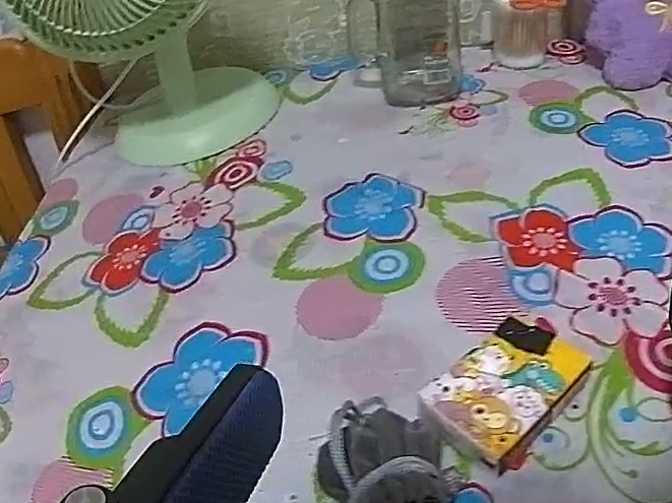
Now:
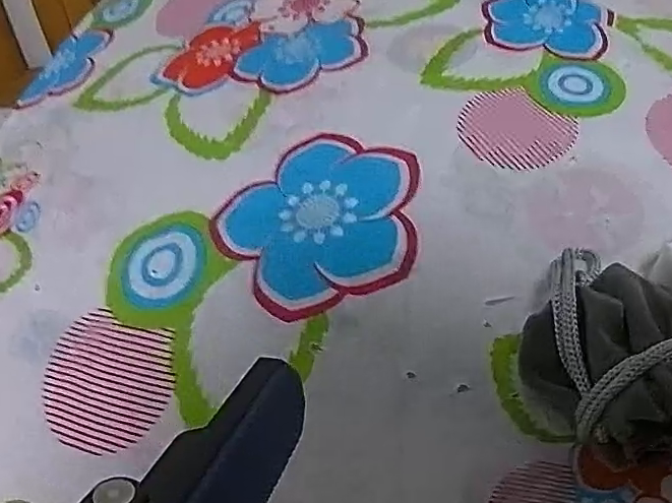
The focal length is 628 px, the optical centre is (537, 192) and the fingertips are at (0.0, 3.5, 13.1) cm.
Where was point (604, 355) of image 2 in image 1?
[363, 470]
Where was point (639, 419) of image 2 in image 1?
out of view
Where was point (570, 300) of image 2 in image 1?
[339, 435]
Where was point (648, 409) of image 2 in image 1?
out of view
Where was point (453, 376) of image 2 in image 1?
[287, 490]
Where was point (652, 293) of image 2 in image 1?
[403, 426]
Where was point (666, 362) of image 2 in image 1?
[393, 473]
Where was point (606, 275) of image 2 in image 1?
[374, 416]
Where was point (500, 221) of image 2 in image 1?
[323, 380]
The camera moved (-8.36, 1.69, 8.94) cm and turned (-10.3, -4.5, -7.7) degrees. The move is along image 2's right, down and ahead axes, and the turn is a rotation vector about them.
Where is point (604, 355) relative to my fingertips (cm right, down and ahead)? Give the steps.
Match in image 1: (363, 470)
Lens distortion: too large to triangulate
Depth ≈ 16.4 cm
Right of the camera ≈ 1.8 cm
Down from the camera ≈ 4.4 cm
From the fingertips = (right, down, depth) − fingertips = (1.8, 4.4, 16.4) − (0.0, 3.5, 13.1) = (1.8, 0.9, 3.3) cm
Would the fingertips close on that exact spot? no
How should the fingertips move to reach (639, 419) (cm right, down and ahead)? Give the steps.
Match in image 1: out of view, so can't triangulate
Depth ≈ 15.3 cm
Right of the camera ≈ 2.6 cm
Down from the camera ≈ 5.8 cm
From the fingertips = (right, down, depth) − fingertips = (2.6, 5.8, 15.3) − (0.0, 3.5, 13.1) = (2.6, 2.3, 2.2) cm
Would the fingertips close on that exact spot? no
